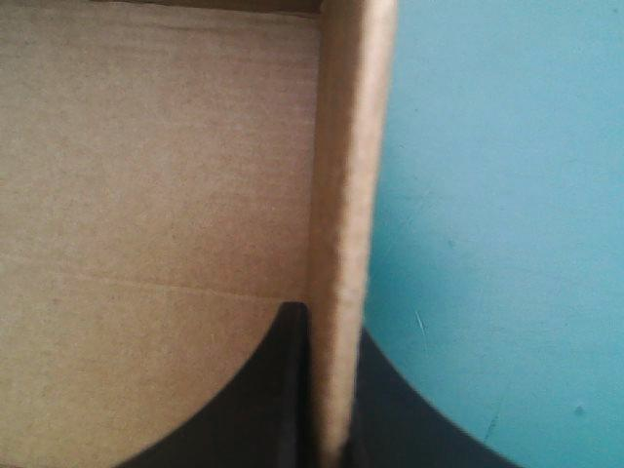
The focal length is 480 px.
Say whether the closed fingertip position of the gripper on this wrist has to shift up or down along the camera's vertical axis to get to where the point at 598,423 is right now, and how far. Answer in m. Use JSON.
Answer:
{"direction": "down", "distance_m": 0.059}

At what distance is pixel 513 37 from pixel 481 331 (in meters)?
0.130

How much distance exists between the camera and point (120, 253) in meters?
0.168

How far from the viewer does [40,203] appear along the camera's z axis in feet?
0.551

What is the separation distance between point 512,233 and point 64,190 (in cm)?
18.0

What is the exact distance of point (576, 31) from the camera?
0.210 meters

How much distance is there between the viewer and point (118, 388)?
0.555 feet

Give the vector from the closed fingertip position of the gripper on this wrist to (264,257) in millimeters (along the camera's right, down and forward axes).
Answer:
(-17, -16, 45)

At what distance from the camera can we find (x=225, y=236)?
6.59 inches

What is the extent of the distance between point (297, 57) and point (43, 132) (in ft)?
0.298

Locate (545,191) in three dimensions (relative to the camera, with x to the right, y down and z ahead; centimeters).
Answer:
(10.2, -0.9, 21.1)

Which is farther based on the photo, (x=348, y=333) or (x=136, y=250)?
(x=136, y=250)

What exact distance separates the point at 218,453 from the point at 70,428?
5.51 inches

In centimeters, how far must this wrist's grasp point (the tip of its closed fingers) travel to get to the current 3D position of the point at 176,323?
6.6

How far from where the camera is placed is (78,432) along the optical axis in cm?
17.1

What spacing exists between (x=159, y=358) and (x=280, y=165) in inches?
3.12

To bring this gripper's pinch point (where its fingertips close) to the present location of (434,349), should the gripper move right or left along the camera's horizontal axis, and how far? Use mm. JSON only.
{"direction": "right", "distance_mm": 54}

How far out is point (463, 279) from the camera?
0.708 feet

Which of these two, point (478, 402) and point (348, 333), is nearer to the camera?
point (348, 333)

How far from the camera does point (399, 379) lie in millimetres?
85

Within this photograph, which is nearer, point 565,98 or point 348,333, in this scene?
point 348,333

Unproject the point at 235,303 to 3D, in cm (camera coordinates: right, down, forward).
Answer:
(-2.6, 3.2, 16.8)

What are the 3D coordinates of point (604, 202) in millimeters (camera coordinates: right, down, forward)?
(125, -4, 208)

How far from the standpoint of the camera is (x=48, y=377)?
0.561ft
